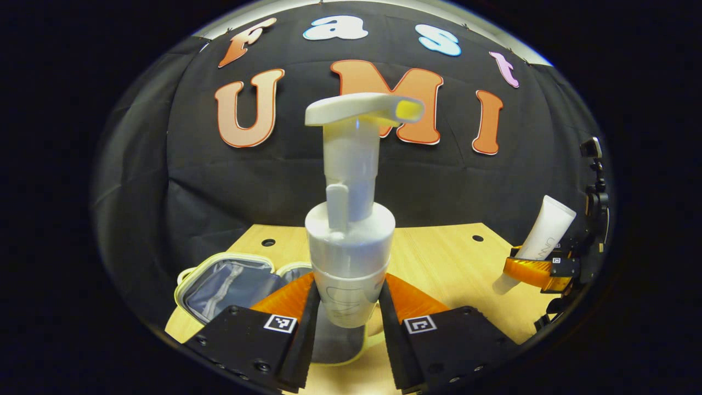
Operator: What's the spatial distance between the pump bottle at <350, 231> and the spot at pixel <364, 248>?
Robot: It comes to 11 mm.
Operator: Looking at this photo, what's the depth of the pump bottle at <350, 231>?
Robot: The camera is 80 mm from the pump bottle at <350, 231>.
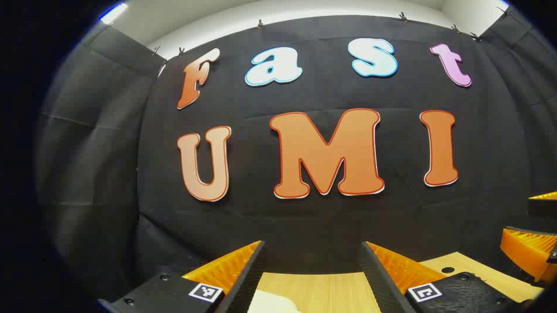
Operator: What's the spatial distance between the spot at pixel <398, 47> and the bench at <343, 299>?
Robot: It comes to 1132 mm.
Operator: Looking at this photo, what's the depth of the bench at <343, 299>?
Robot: The camera is 420 mm from the bench at <343, 299>.
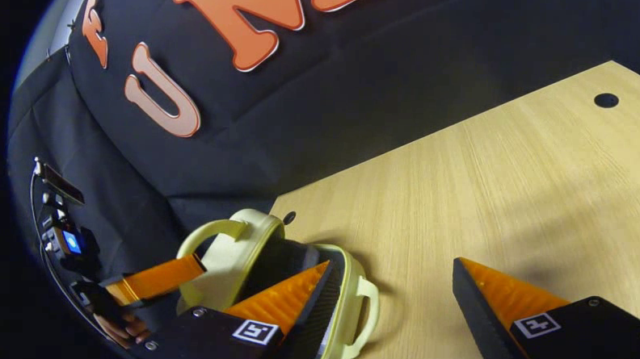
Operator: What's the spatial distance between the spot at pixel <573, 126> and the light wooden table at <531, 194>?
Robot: It comes to 193 mm.
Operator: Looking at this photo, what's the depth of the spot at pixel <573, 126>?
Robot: The camera is 293 mm from the spot at pixel <573, 126>.
